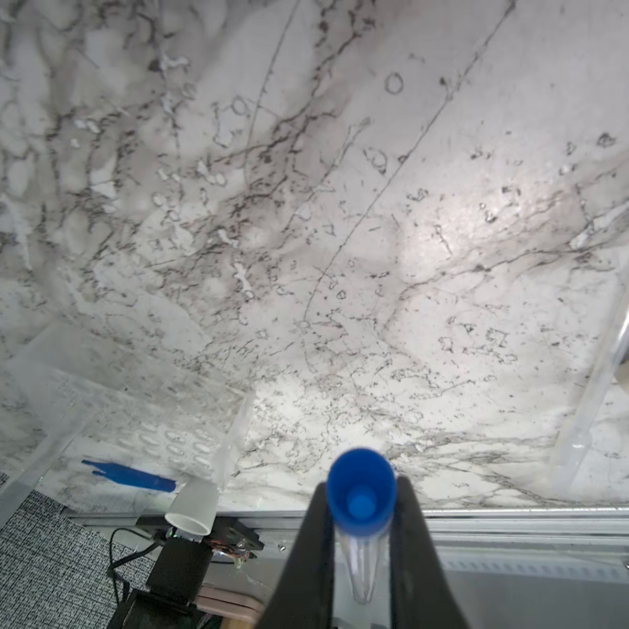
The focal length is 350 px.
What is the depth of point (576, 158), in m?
0.110
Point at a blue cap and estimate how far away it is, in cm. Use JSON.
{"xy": [360, 477], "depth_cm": 7.6}
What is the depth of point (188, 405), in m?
0.260
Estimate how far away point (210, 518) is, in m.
0.330
